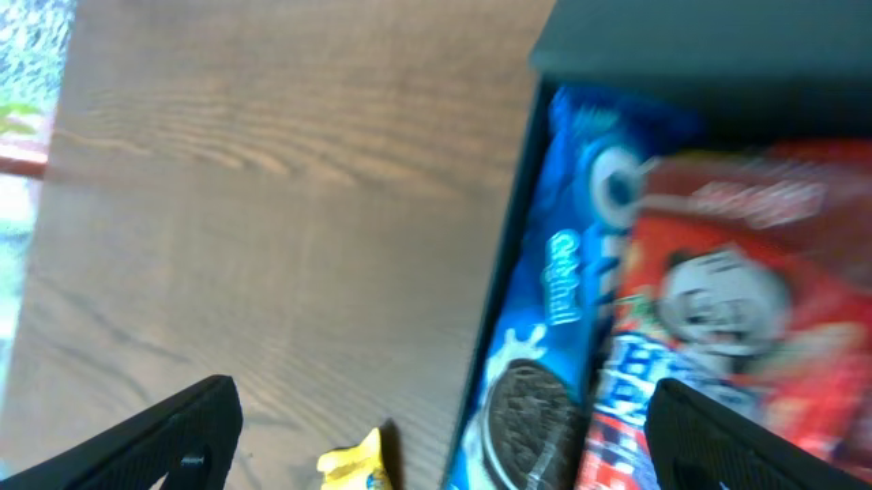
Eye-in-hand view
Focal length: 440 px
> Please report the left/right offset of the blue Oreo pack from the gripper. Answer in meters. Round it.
right 0.06 m
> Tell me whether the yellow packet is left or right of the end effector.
left
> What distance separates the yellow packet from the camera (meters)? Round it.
0.28 m
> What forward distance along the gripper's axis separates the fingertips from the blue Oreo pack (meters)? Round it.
0.09 m
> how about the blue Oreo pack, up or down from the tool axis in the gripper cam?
up
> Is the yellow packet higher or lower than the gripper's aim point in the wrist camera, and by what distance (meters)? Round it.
down 0.17 m
